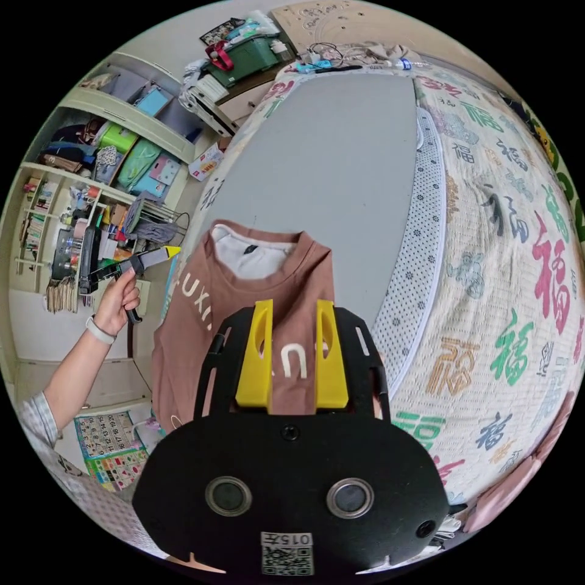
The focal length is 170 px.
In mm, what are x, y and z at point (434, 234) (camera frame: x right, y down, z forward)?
(184, -86, 173)

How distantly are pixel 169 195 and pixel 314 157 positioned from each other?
5.834 ft

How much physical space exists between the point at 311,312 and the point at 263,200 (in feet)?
0.76

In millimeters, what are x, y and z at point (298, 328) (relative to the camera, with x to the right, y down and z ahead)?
(3, 37, 216)

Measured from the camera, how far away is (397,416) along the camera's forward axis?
0.563 feet

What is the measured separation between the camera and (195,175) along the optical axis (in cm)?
109.4

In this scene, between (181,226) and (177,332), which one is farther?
(181,226)

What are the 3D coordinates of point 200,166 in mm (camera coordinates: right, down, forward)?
(-783, -1090, 1024)

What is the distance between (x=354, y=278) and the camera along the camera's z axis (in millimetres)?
214

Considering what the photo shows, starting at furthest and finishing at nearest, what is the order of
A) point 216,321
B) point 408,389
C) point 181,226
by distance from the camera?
point 181,226, point 216,321, point 408,389

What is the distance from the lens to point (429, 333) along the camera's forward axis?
175 mm

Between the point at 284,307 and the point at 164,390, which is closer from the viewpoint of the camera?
the point at 284,307

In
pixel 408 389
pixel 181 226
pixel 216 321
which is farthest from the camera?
pixel 181 226

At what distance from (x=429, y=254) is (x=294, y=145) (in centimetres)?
34.0

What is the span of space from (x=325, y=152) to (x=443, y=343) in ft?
1.21

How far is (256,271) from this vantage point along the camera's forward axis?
274 millimetres

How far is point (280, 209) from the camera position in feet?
0.89

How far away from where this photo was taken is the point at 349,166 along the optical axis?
0.23 metres

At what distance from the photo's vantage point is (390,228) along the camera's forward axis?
199mm

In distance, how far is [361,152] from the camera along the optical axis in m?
0.22

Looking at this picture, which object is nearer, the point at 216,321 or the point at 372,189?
the point at 372,189

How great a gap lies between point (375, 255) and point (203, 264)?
31.2cm

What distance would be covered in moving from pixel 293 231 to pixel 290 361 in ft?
0.63
